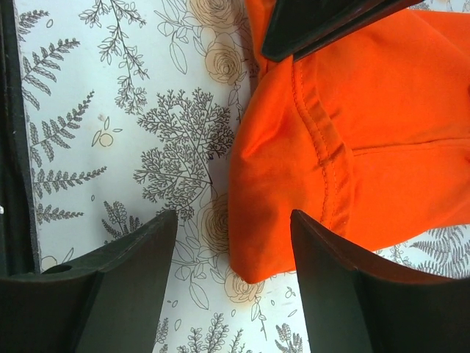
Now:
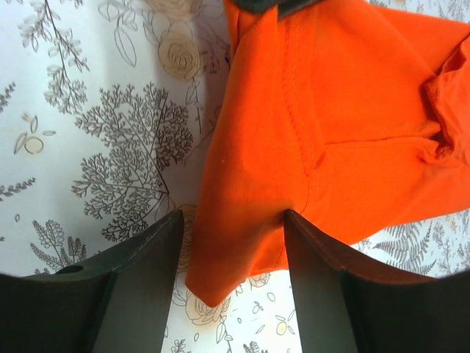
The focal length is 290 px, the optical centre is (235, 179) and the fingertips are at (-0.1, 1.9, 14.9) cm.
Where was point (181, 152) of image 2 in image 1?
[223, 148]
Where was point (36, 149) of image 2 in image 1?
[107, 143]
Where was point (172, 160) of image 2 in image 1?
[216, 154]
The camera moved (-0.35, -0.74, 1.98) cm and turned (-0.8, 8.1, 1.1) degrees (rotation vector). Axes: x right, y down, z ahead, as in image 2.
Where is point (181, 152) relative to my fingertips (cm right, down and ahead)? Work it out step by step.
Same point in image 1: (223, 148)
Lens distortion: small
With the camera's turn undone = (223, 148) rotated by (0.8, -8.1, -1.1) degrees = (181, 144)
Shift in y = 144 - 152 = -8 px, too small to triangulate
Depth ~ 16.8 cm
Right of the camera = (x - centre x) * depth / focal length = (181 - 235) * 16.8 / 290 = -3.1 cm
Down from the camera = (y - centre y) * depth / focal length = (152 - 179) * 16.8 / 290 = -1.6 cm
Offset = (right, down, depth) - fingertips = (-3.1, -1.6, 16.8) - (-0.1, 1.9, 14.9) = (-3.0, -3.5, 1.9) cm
If I closed now, would that point be between the fingertips? no
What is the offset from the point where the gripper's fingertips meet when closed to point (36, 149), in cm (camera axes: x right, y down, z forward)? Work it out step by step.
Same point in image 1: (107, 143)
Lens distortion: small, but the shift is too small to rely on once the turn is undone
Depth ~ 13.2 cm
Right of the camera = (x - centre x) * depth / focal length = (36 - 235) * 13.2 / 290 = -9.1 cm
Down from the camera = (y - centre y) * depth / focal length = (149 - 179) * 13.2 / 290 = -1.4 cm
Offset = (right, down, depth) - fingertips = (-9.1, -1.4, 13.2) - (-0.1, 1.9, 14.9) = (-9.0, -3.3, -1.7) cm
If I closed now, would that point be between the fingertips? no
